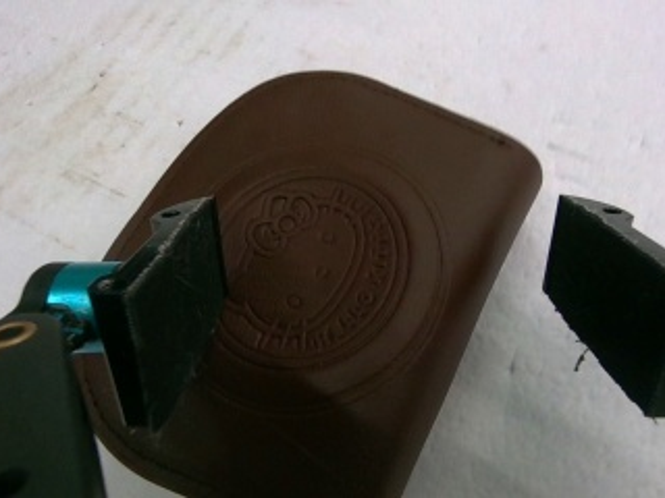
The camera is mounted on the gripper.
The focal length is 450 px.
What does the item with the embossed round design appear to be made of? Leather or imitation leather
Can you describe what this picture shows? A brown leather-like item embossed with a round Hello Kitty design lies on a scuffed whitish surface, with the two black jaws of a gripper on either side in the foreground.
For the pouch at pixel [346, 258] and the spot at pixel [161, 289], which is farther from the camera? the pouch at pixel [346, 258]
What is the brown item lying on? A whitish, scuffed surface
